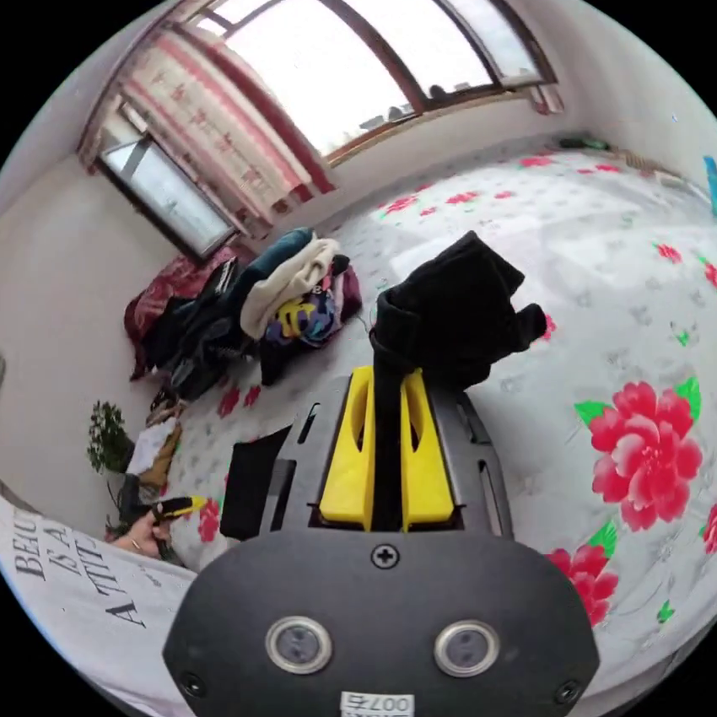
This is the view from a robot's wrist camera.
When you look at this photo, can you tell me which of the two, the point at x=347, y=294 or the point at x=181, y=235, is positioned farther away from the camera that took it?
Answer: point at x=181, y=235
So how far away from us is the point at x=222, y=321 in this picture, in centimetres? Number only.
Answer: 68.3
What is the distance between the camera and the point at x=212, y=507, in centimetres? Number only.
Answer: 52.2
